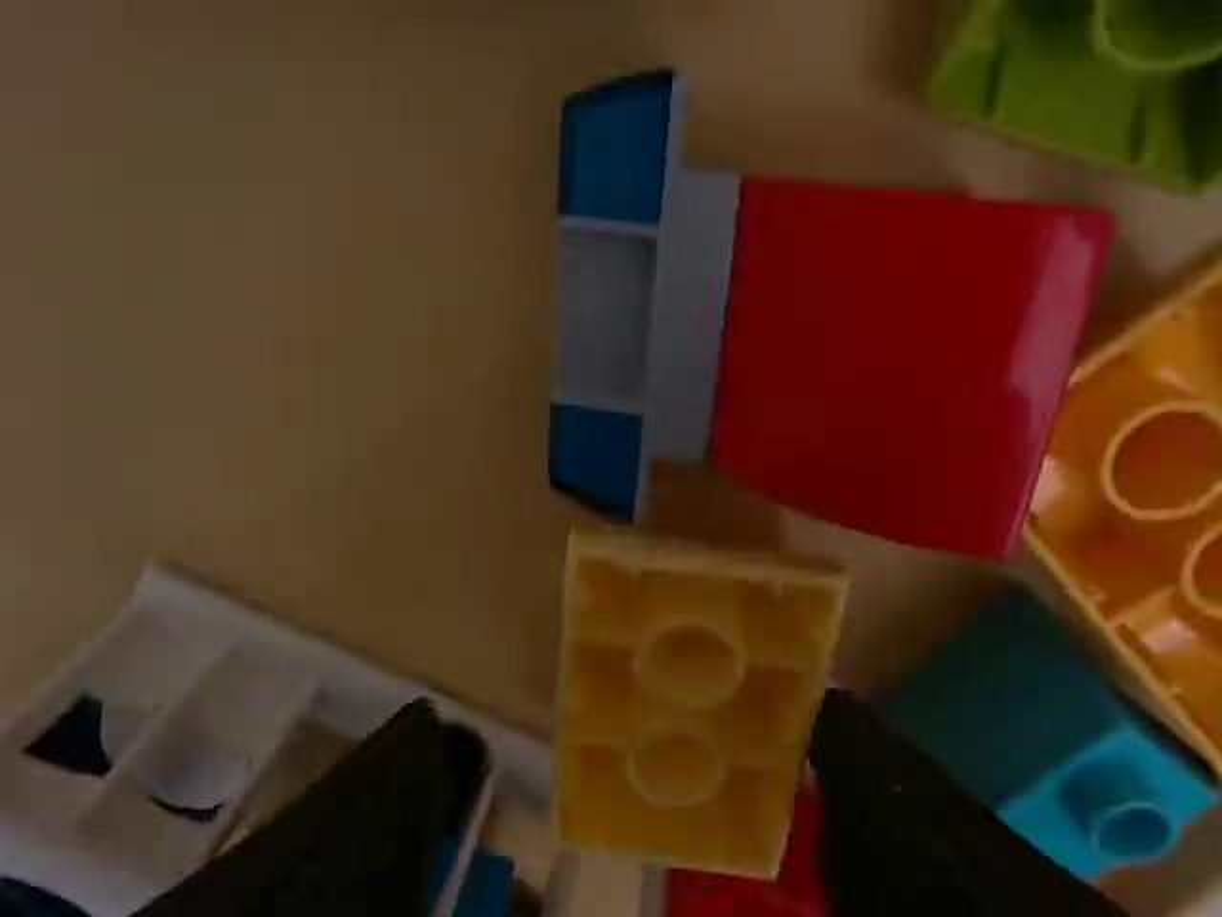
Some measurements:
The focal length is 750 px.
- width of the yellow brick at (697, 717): 3.2 centimeters
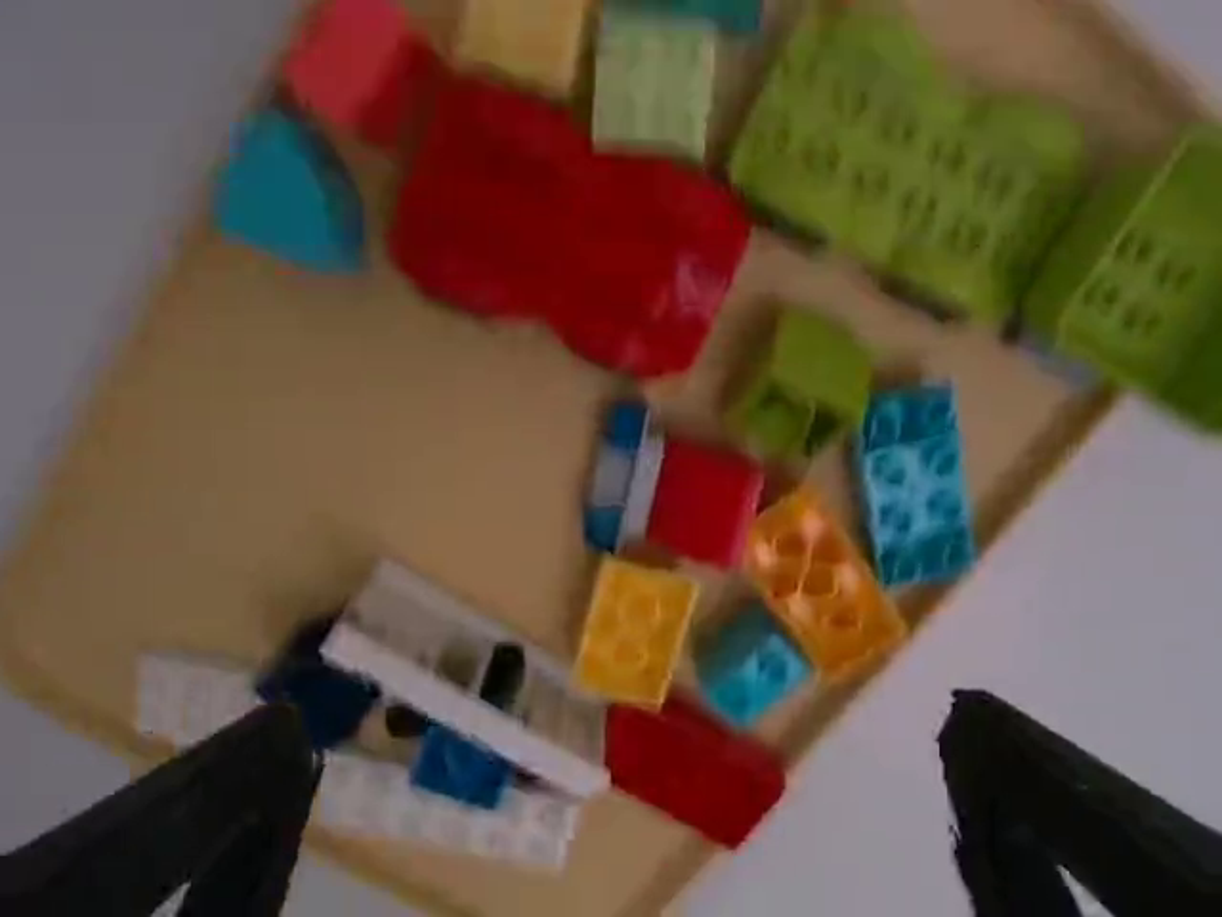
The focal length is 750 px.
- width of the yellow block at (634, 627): 3.3 centimeters
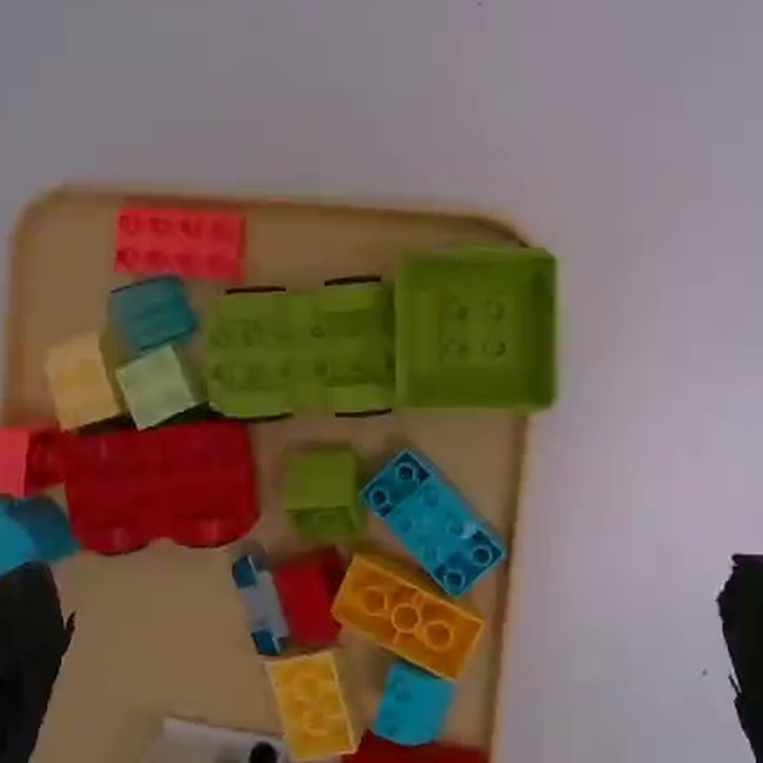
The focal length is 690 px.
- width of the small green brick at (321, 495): 3.5 centimeters
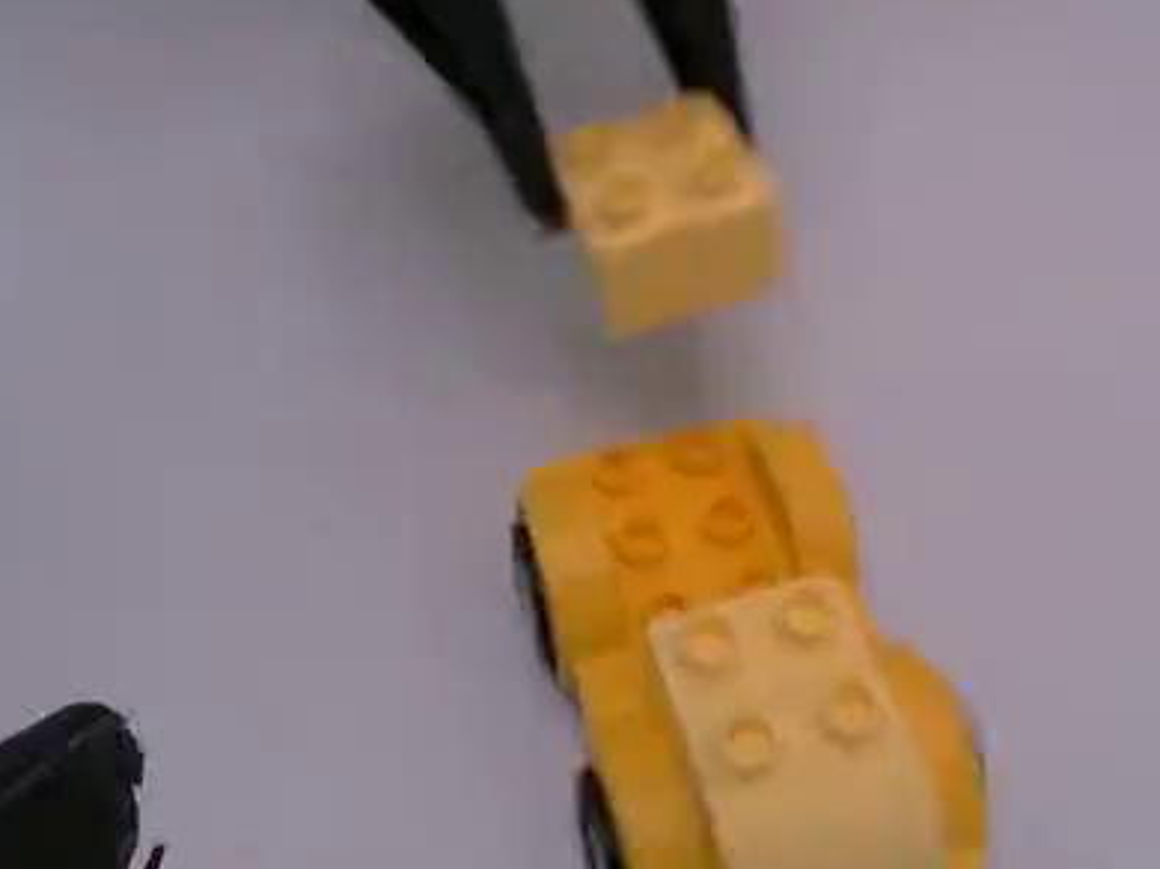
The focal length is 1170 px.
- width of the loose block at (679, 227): 3.4 centimeters
